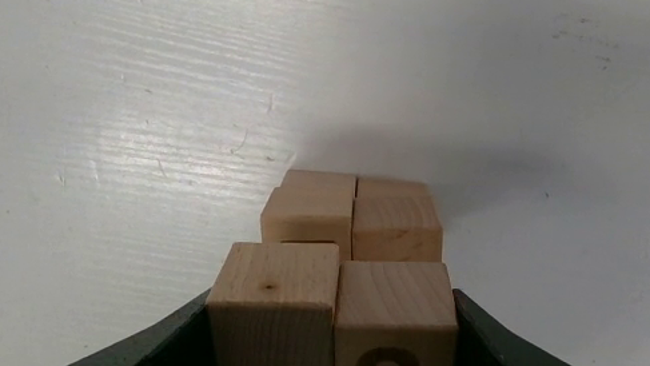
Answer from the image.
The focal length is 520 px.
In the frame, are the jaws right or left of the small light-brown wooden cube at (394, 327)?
Left.
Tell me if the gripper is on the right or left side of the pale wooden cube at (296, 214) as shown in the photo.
Right.
